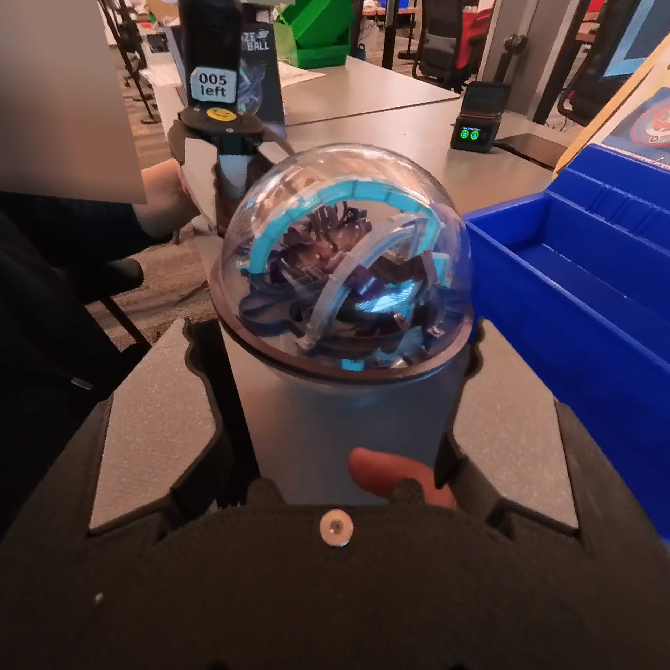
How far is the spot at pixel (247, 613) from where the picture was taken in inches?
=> 1.6in
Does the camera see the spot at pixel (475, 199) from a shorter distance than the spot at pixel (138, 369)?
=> No
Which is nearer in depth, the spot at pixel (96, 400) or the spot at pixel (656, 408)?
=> The spot at pixel (656, 408)
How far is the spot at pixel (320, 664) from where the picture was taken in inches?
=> 1.4in
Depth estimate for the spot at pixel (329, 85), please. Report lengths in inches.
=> 33.6in
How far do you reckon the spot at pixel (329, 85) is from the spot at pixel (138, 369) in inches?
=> 42.7in
